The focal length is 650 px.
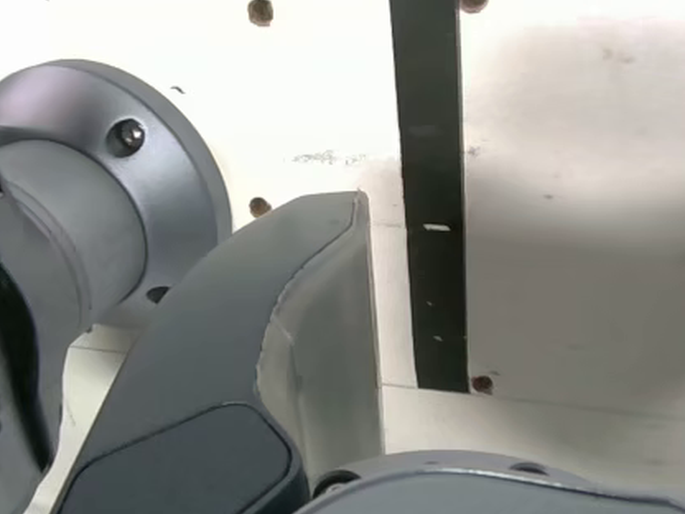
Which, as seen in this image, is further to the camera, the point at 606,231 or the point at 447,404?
the point at 447,404

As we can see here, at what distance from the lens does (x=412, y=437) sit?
260 mm

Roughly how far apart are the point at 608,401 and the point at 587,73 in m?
0.116

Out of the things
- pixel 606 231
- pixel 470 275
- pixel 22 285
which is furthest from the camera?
pixel 470 275

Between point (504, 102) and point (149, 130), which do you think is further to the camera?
point (149, 130)

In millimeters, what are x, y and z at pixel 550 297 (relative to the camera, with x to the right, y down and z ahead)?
(70, 13, 213)

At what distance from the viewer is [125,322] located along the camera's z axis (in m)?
0.259

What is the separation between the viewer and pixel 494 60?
0.601 feet

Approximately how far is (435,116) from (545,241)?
0.176 ft

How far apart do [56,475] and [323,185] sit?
24.4 centimetres

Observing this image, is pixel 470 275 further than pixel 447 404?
No

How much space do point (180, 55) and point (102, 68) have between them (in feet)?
0.095

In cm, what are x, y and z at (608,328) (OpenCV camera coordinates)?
(8.9, 2.4, 21.2)

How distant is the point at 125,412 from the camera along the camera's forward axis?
0.076 m

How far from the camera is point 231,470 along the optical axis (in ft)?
0.221

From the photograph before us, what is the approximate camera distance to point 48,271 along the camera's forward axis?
0.180 meters

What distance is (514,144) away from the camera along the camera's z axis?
7.59 inches

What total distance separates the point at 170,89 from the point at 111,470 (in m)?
0.172

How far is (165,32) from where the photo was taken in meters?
0.209

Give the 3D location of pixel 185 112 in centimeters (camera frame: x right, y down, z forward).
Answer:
(-5.4, -4.9, 22.1)

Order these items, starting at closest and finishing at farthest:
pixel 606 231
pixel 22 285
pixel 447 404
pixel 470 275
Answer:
pixel 22 285 < pixel 606 231 < pixel 470 275 < pixel 447 404

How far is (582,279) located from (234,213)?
12.2cm

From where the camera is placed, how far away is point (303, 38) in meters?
0.197
